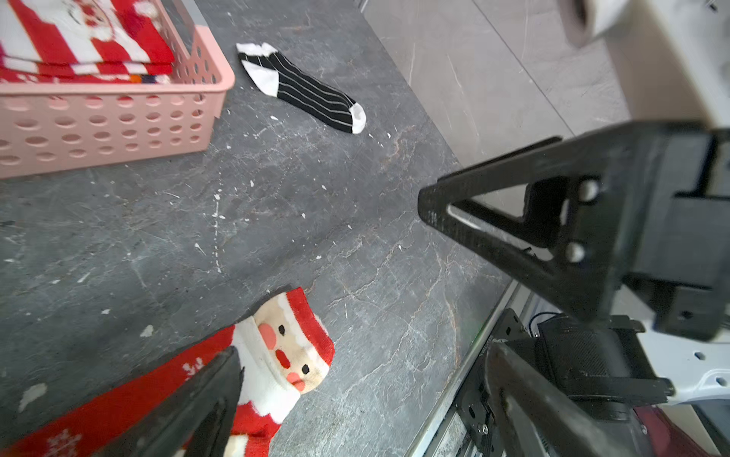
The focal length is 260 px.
> How far is the striped sock at (x=280, y=80) from my fingertips? No need to be exact. Tell me briefly.
Looks like 368 millimeters.
> Vertically, in the tool's frame, how far is it from the tool tip's line to the basket at (x=67, y=126)? No need to be exact. Tell me briefly.
Roughly 64 millimeters up.
> If I wanted my jaws lined up with the basket at (x=67, y=126), how far would I slide sideways? No need to be exact. Tell me briefly.
Probably 186 millimeters left.
> How far must the jaws travel forward to reach the level of the basket at (x=67, y=126)? No need to be exact. Tell me briefly.
104 millimeters from the fingertips.
